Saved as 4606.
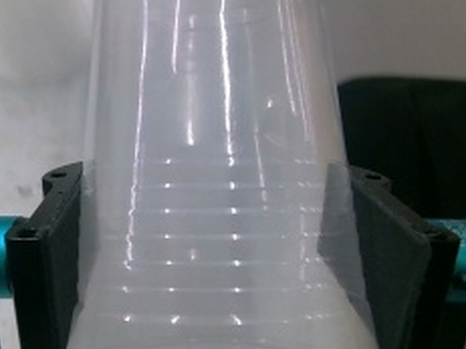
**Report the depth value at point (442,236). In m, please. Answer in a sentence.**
It's about 0.070 m away.

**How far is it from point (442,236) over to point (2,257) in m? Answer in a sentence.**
That's roughly 0.070 m.

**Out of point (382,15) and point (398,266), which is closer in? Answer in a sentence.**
Point (398,266) is closer.

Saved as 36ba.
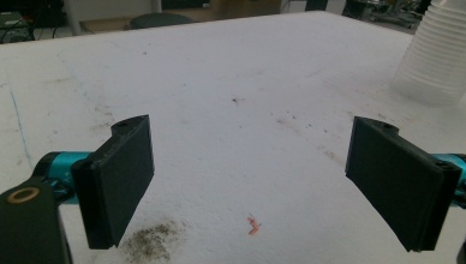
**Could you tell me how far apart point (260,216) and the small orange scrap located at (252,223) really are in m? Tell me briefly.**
Straight line: 0.007 m.

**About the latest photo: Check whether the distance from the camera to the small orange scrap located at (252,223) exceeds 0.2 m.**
No.

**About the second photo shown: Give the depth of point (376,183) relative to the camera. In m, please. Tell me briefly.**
0.091 m, roughly.

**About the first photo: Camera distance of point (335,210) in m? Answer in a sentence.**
It's roughly 0.084 m from the lens.

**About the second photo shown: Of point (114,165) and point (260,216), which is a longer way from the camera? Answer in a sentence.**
Point (260,216) is farther.

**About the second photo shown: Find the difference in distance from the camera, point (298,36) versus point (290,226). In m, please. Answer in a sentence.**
I'd say 0.310 m.

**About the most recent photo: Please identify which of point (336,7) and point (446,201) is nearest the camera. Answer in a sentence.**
Point (446,201) is nearer the lens.

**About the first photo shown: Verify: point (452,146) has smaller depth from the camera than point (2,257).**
No.

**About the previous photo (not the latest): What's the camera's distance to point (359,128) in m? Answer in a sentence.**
Its depth is about 0.386 m.

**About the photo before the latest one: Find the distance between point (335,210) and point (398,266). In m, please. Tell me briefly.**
Just about 0.015 m.

